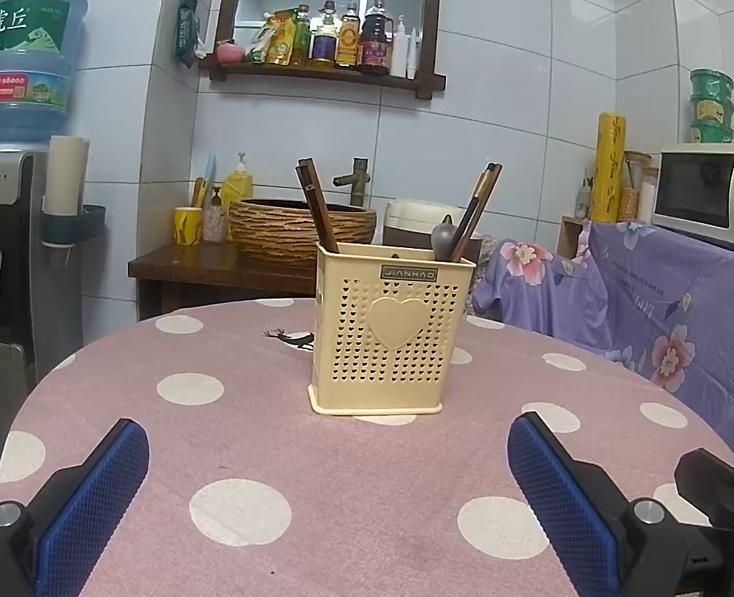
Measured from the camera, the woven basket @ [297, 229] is 994 millimetres away.
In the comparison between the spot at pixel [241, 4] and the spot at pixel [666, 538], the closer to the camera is the spot at pixel [666, 538].
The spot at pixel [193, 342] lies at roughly 541 millimetres from the camera.
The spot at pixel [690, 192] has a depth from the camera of 952 millimetres.
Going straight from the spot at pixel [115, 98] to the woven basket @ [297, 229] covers 569 millimetres.
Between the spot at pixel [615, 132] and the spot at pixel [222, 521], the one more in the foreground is the spot at pixel [222, 521].
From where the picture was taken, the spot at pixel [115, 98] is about 891 millimetres away.
